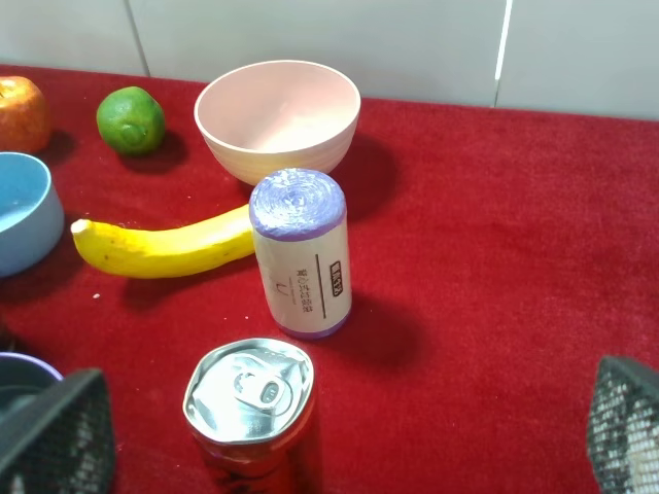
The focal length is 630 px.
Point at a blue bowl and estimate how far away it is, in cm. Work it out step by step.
Location: (22, 198)
Edge pixels: (31, 156), (31, 265)
Size in the image = 265 - 156 = 109 px
Actual size: about 9.6 cm
Depth = focal length * actual size / size in the image = 630 * 9.6 / 109 = 55.5 cm
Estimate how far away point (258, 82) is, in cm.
62.1
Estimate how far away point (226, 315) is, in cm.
49.0
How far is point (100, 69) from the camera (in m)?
0.782
